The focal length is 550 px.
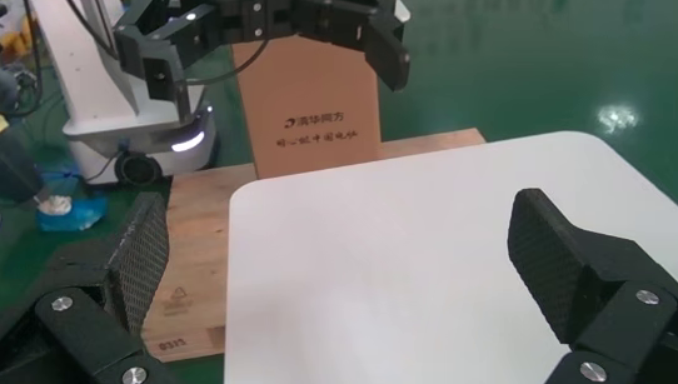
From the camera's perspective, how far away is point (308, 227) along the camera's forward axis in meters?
0.738

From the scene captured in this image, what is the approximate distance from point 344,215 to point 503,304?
0.239 meters

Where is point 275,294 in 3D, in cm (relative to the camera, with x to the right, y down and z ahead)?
(-7.5, 12.0, 64.2)

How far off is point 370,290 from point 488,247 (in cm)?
16.8

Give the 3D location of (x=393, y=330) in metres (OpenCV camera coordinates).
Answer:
(0.058, 0.150, 0.599)

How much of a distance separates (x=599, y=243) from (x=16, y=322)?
0.387 ft

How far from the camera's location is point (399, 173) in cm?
83.6

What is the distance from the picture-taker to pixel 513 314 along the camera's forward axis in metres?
0.616

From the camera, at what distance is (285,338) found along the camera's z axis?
0.592 m

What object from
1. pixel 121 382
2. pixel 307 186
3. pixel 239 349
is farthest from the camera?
pixel 307 186

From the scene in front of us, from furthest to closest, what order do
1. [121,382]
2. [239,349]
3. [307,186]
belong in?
[307,186] > [239,349] > [121,382]

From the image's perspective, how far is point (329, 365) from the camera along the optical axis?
56.3cm

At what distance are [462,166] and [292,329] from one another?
39.1 centimetres

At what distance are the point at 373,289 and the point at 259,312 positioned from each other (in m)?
0.135

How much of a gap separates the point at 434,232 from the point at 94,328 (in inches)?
25.89

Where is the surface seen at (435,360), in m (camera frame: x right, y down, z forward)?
(0.098, 0.172, 0.568)

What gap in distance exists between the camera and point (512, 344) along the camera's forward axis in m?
0.582

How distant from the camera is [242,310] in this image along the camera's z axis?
62.2 centimetres

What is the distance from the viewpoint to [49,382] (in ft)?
0.315

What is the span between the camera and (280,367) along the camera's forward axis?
1.847 feet

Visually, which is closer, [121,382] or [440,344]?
[121,382]

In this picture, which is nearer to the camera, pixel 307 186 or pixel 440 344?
pixel 440 344
